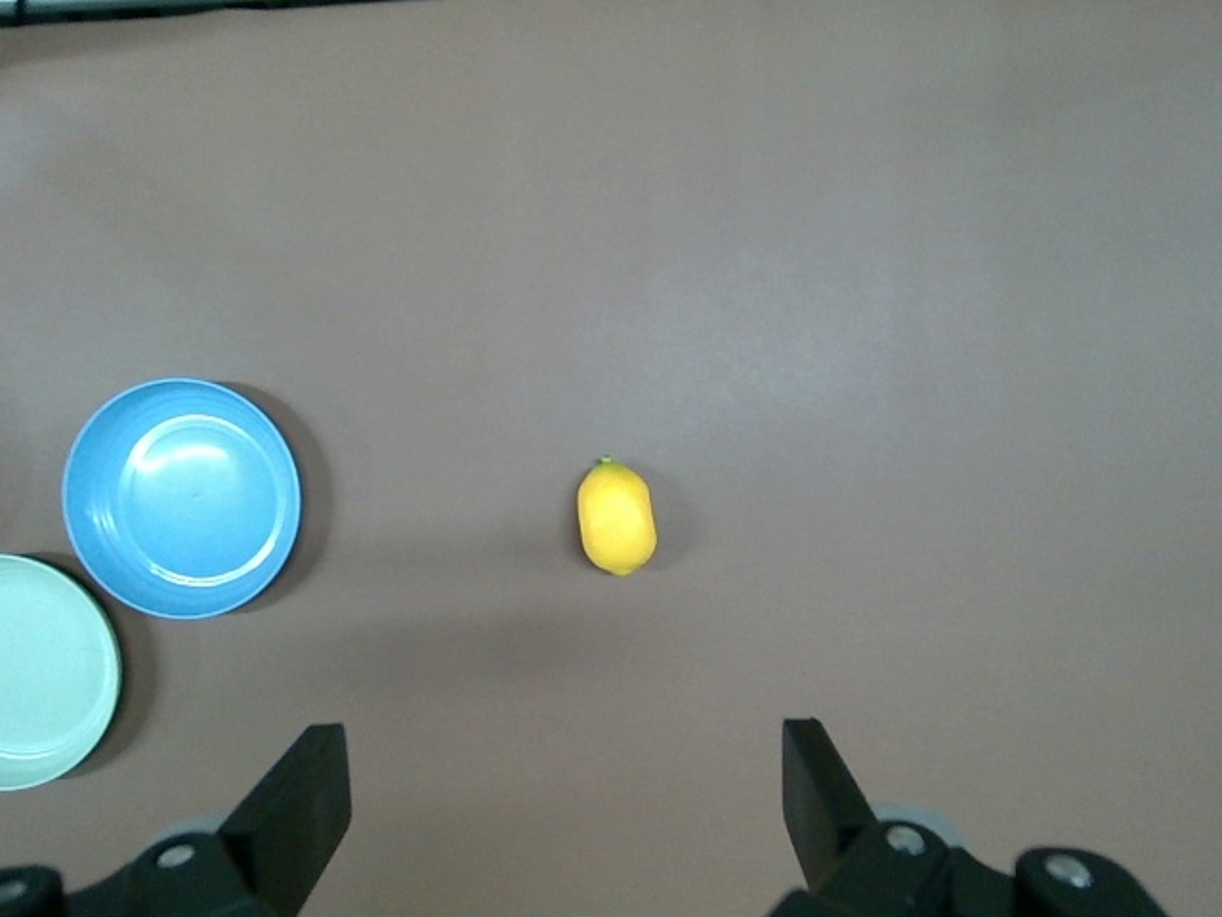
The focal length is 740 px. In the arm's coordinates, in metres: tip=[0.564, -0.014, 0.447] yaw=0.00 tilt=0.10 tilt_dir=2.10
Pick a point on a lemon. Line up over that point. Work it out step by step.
Lemon: pixel (613, 495)
Going straight down, the gripper lands at: (623, 525)
Error right in the picture ≈ -0.007 m
Error up in the picture ≈ 0.022 m
Picture right, in the arm's axes = (cos(yaw), sin(yaw)) = (cos(0.00), sin(0.00)) = (1.000, 0.000)
Picture up, in the arm's axes = (-sin(yaw), cos(yaw)) = (0.000, 1.000)
Move = error right · picture right + error up · picture up = -0.007 · (1.000, 0.000) + 0.022 · (0.000, 1.000) = (-0.007, 0.022) m
Target = tip + move = (0.564, -0.014) + (-0.007, 0.022) = (0.557, 0.008) m
Distance to move = √((-0.007)² + 0.022²) = 0.023 m
Lined up before the move (within 0.02 m)? 0.023 ≥ 0.02, so no
